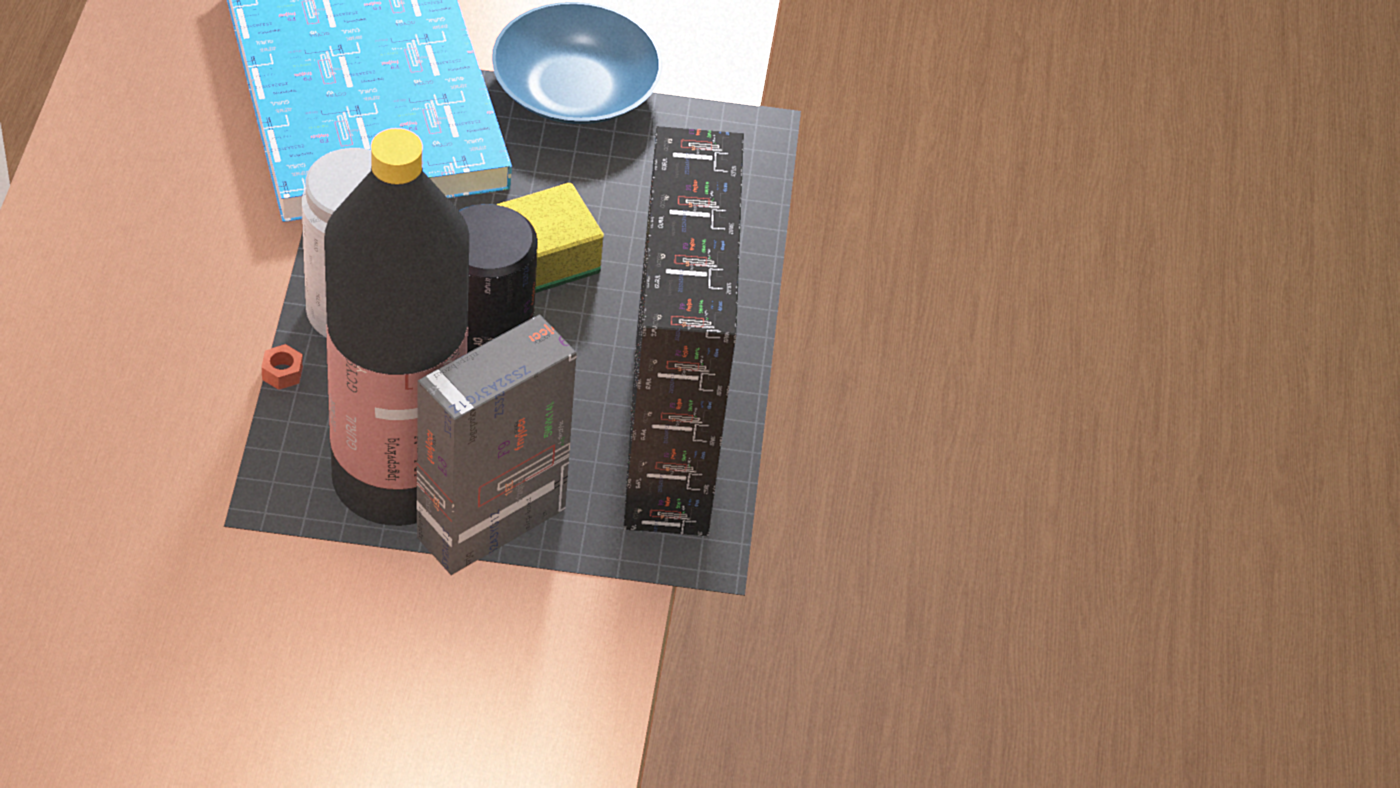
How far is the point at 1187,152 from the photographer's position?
3.151m

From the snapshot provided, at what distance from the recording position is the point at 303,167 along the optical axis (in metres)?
2.033

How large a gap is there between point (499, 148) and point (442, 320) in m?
0.360

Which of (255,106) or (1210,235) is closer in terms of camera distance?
(255,106)

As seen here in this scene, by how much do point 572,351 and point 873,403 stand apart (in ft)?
3.770

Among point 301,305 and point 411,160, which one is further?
point 301,305

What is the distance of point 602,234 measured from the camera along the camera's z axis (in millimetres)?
1995

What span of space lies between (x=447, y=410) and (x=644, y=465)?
0.525 feet

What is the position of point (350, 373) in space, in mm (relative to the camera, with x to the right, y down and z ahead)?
(-217, -13, 1761)

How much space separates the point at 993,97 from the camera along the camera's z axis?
3.182m

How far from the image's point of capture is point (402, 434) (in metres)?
1.794

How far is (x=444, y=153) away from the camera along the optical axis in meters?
2.053

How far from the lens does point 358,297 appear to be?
66.95 inches

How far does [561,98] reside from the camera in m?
2.129

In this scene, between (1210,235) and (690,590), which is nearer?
(690,590)

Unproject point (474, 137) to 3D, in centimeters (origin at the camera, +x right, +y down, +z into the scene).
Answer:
(-16.5, -18.7, 206.6)

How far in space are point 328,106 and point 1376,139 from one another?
4.993 feet
